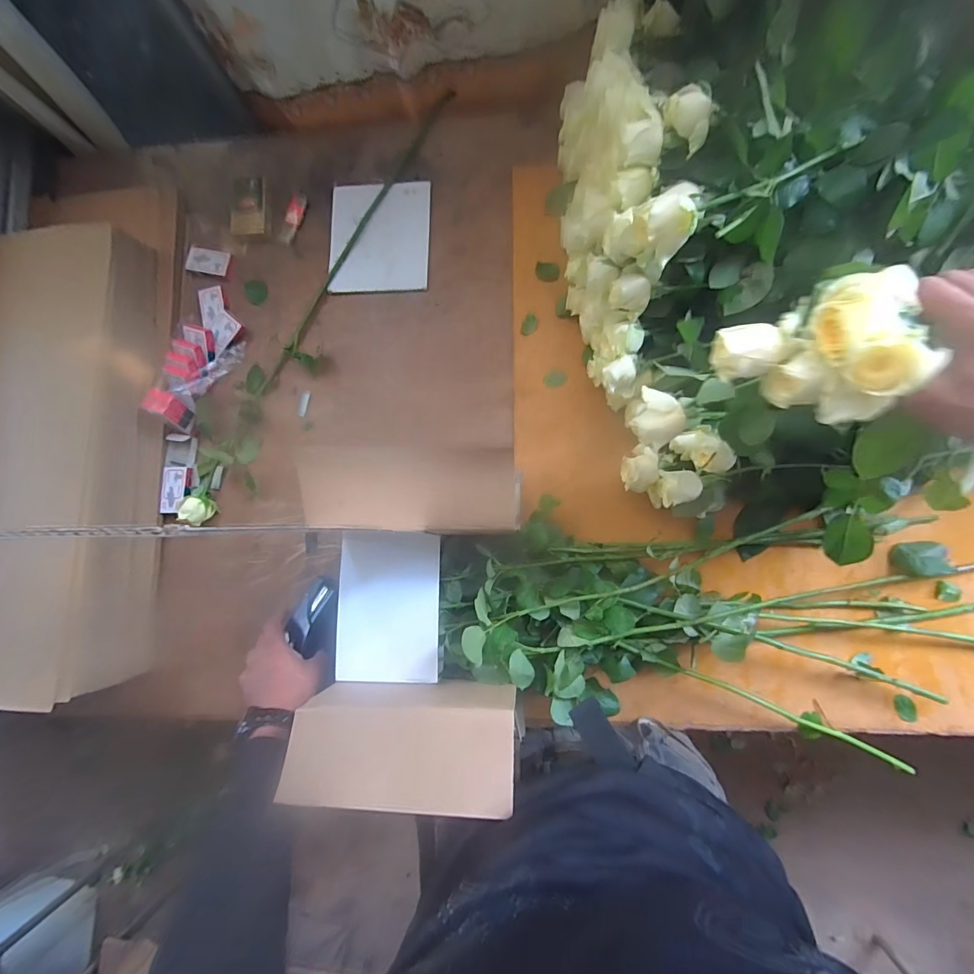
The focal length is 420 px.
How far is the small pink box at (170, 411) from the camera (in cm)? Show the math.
Edge pixels: (145, 394), (192, 421)
Physical size ≈ 7.9 cm
Size in pixels = sqrt((192 - 145)^2 + (421 - 394)^2) = 54 px
Depth = focal length * physical size / size in pixels = 420 * 7.9 / 54 = 61.4 cm
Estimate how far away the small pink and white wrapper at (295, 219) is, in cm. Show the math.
Edge pixels: (301, 194), (285, 244)
Physical size ≈ 8.4 cm
Size in pixels = sqrt((301 - 285)^2 + (244 - 194)^2) = 52 px
Depth = focal length * physical size / size in pixels = 420 * 8.4 / 52 = 67.8 cm
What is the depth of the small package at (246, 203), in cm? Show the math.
Edge pixels: (248, 176), (248, 236)
Physical size ≈ 9.5 cm
Size in pixels = 236 - 176 = 60 px
Depth = focal length * physical size / size in pixels = 420 * 9.5 / 60 = 66.5 cm
